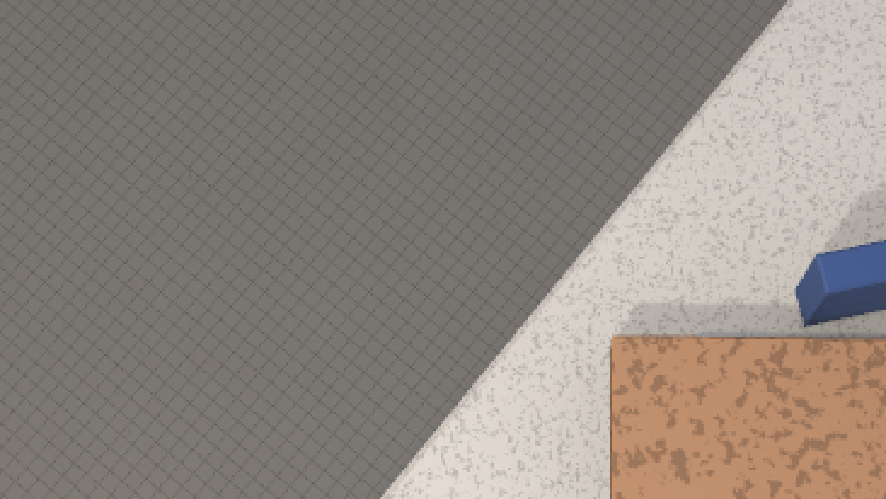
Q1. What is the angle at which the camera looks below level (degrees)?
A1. 75°

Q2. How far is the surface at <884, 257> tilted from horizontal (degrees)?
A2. 1°

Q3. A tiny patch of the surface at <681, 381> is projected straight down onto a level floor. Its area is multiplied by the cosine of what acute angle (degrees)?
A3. 0°

